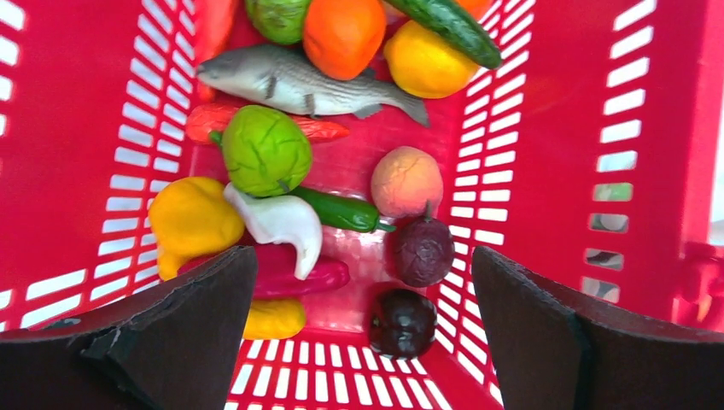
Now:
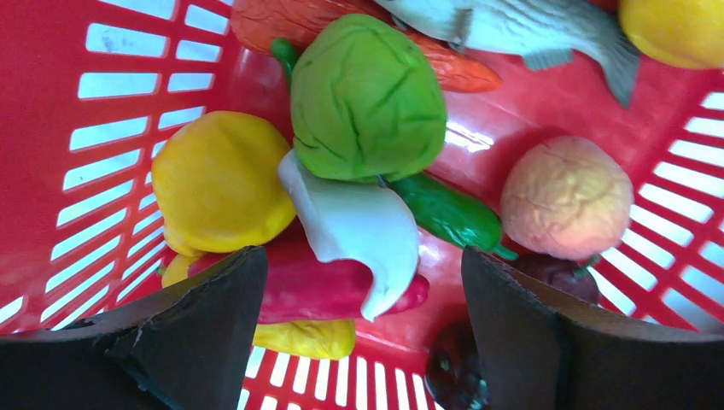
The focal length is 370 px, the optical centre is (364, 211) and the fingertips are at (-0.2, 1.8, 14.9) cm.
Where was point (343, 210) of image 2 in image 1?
[268, 210]
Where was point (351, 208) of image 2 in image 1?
[272, 208]
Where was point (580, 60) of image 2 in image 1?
[387, 108]
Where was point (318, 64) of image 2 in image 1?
[230, 128]
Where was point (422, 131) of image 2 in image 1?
[290, 147]
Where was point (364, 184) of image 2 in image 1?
[277, 195]
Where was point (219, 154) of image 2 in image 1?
[189, 195]
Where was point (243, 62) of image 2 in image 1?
[196, 154]
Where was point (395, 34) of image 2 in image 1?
[268, 109]
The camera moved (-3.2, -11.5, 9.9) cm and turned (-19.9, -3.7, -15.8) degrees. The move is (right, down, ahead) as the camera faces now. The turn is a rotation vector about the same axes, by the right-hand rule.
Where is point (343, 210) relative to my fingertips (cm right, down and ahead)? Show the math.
Match in image 1: (268, 210)
Lens distortion: small
With the camera's turn undone = (268, 210) rotated by (19.9, 3.7, 15.8) degrees = (309, 53)
Shift in y = 53 - 210 = -157 px
Pixels from centre = 53 - 211 = -158 px
Depth = (focal length * move down - pixels from centre * move ahead) / shift = (370 * (-11.5) - (-158) * 9.9) / (-157) = (-4255 - (-1564.2)) / (-157) = -2690.8 / (-157) = 17.1 cm
Right of the camera = (x - centre x) * depth / focal length = (343 - 364) * 17.1 / 370 = -1.0 cm
Down from the camera = (y - centre y) * depth / focal length = (210 - 211) * 17.1 / 370 = 0.0 cm
From the fingertips = (right, down, depth) - fingertips = (-1.0, 0.0, 17.1) - (-0.2, 1.8, 14.9) = (-0.8, -1.8, 2.2) cm
Between the fingers? no
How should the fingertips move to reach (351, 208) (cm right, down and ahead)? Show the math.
Match in image 1: (272, 208)
Lens distortion: small
With the camera's turn undone = (272, 208) rotated by (19.9, 3.7, 15.8) degrees = (314, 52)
Shift in y = 52 - 208 = -156 px
Pixels from centre = 52 - 211 = -159 px
Depth = (focal length * move down - pixels from centre * move ahead) / shift = (370 * (-11.5) - (-159) * 9.9) / (-156) = (-4255 - (-1574.1)) / (-156) = -2680.9 / (-156) = 17.2 cm
Right of the camera = (x - centre x) * depth / focal length = (351 - 364) * 17.2 / 370 = -0.6 cm
Down from the camera = (y - centre y) * depth / focal length = (208 - 211) * 17.2 / 370 = -0.1 cm
From the fingertips = (right, down, depth) - fingertips = (-0.6, -0.1, 17.2) - (-0.2, 1.8, 14.9) = (-0.4, -1.9, 2.3) cm
Between the fingers? no
